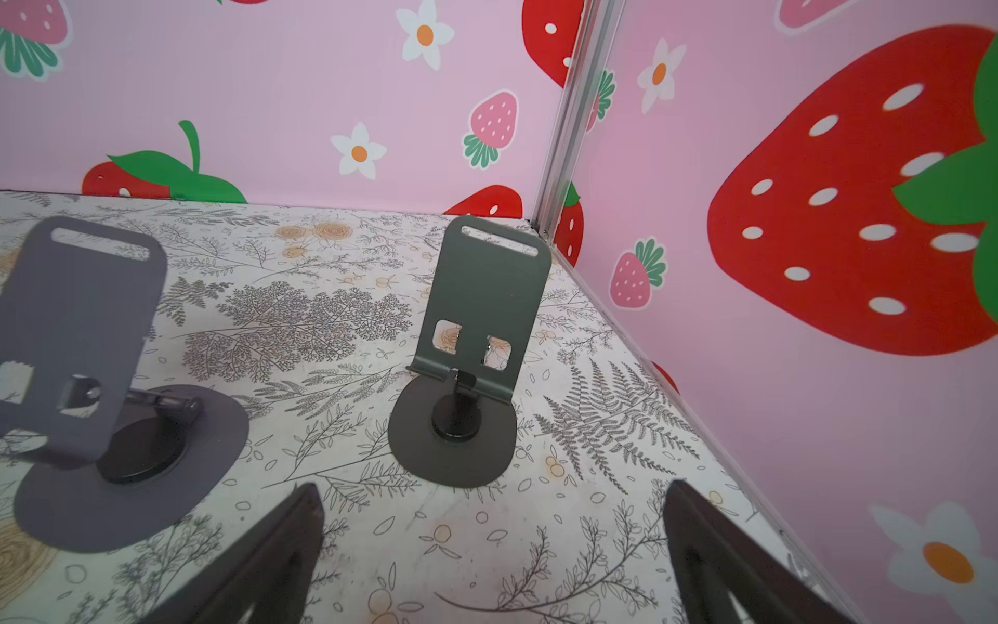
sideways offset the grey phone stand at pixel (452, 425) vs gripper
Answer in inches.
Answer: left: 0.9
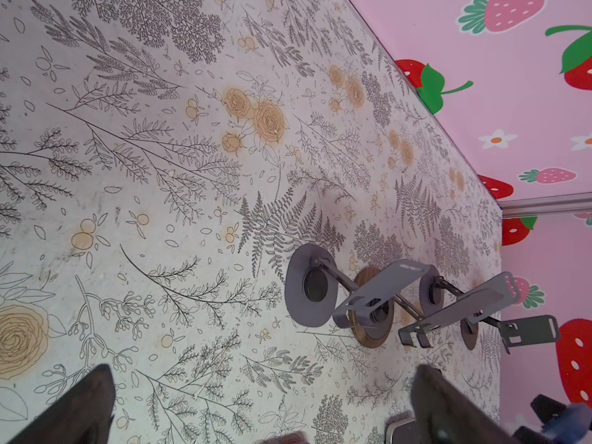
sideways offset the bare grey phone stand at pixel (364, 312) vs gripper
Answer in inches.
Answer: right: 4.0
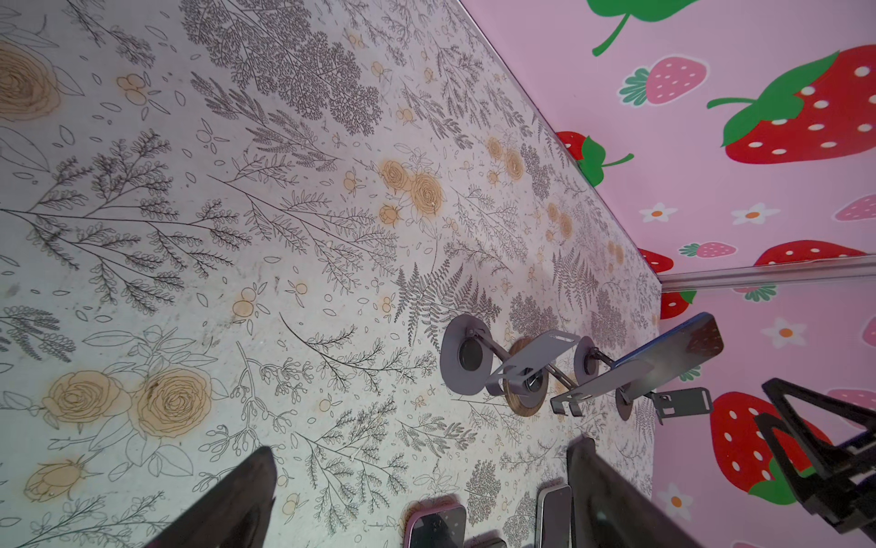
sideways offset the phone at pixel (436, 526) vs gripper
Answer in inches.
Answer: right: 0.5
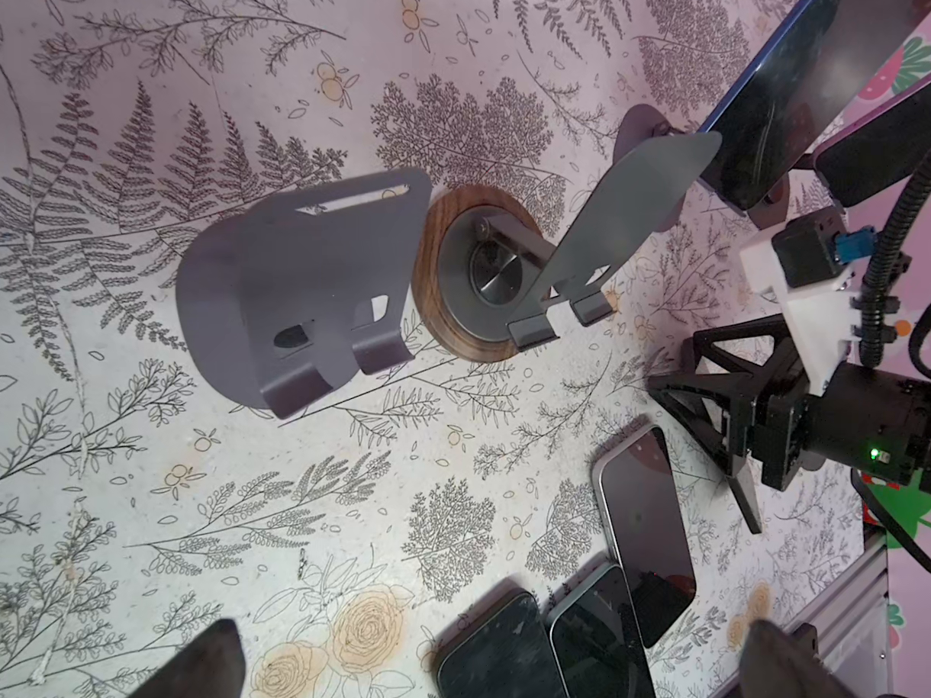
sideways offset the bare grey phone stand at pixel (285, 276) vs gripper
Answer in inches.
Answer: left: 2.3
